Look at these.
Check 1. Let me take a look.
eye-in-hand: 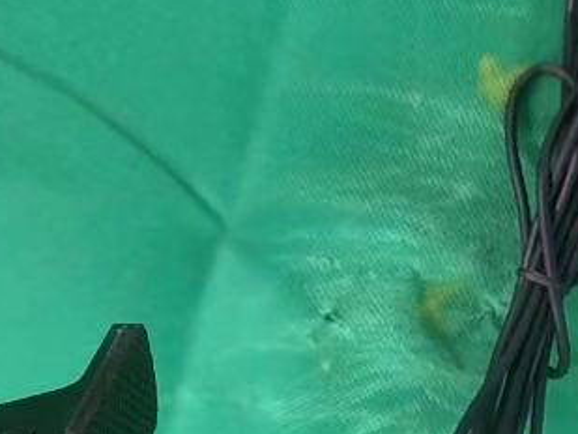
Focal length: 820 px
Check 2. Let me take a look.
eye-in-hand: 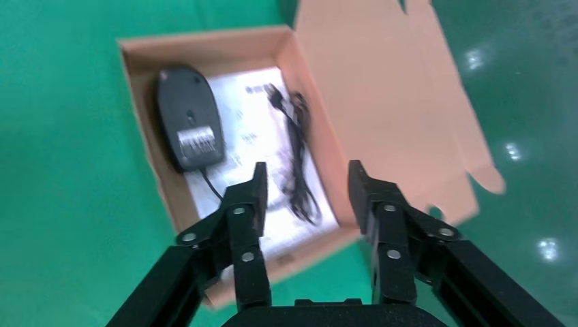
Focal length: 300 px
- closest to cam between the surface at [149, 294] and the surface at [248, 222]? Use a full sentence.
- Looking at the surface at [149, 294] and the surface at [248, 222], the camera sits closer to the surface at [149, 294].
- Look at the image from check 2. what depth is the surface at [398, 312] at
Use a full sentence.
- The z-distance from the camera to the surface at [398, 312] is 0.070 meters.
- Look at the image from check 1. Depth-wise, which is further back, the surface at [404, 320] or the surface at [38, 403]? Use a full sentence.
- Between the surface at [404, 320] and the surface at [38, 403], the one lying at greater depth is the surface at [404, 320].
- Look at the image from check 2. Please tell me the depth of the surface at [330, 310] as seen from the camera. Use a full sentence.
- The surface at [330, 310] sits 0.071 meters from the camera.
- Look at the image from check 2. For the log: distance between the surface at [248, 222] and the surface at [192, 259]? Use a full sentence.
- In the real scene, the surface at [248, 222] and the surface at [192, 259] are separated by 0.024 meters, point to point.
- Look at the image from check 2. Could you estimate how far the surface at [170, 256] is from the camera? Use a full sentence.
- The surface at [170, 256] sits 0.094 meters from the camera.
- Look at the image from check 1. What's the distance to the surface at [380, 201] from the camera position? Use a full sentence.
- The range from the camera to the surface at [380, 201] is 0.218 meters.
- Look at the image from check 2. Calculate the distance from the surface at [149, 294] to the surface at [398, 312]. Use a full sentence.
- The surface at [149, 294] and the surface at [398, 312] sit about 0.065 meters from each other.
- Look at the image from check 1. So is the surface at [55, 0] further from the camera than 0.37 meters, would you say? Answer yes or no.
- No.
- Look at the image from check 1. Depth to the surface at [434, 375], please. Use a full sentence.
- From where the picture was taken, the surface at [434, 375] is about 0.227 meters away.
